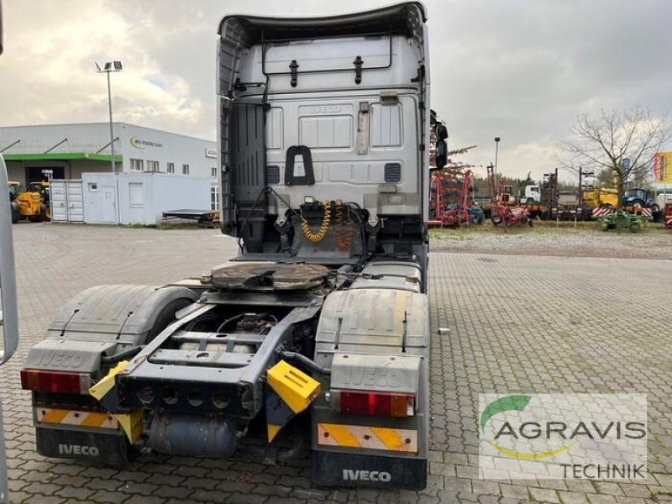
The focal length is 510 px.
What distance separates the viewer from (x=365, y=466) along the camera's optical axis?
2771 mm

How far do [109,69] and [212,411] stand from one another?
120 ft

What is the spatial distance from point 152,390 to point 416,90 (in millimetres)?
3966

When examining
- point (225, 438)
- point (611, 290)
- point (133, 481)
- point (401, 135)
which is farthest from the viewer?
point (611, 290)

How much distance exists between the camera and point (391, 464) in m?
2.75

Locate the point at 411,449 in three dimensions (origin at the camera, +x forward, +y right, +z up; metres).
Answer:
(2.71, 0.40, -1.04)

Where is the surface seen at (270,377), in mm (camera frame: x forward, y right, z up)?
(2629, -333, -643)

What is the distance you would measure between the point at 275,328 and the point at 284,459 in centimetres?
74

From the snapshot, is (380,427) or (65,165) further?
(65,165)

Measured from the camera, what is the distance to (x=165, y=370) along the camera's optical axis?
2672mm

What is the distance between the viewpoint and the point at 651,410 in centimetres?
443

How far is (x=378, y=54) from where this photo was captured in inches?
211

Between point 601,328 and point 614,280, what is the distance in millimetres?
5366

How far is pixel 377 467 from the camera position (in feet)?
9.05

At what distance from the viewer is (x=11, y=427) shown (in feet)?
13.3

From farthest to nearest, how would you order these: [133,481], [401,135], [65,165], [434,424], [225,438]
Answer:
[65,165], [401,135], [434,424], [133,481], [225,438]

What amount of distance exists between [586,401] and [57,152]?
1747 inches

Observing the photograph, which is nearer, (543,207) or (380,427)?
(380,427)

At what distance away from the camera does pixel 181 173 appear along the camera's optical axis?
45531 mm

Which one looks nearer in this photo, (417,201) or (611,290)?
(417,201)

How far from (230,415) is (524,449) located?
2.34m

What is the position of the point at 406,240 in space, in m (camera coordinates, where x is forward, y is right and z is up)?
(5.61, 0.77, 0.12)

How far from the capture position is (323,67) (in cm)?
544
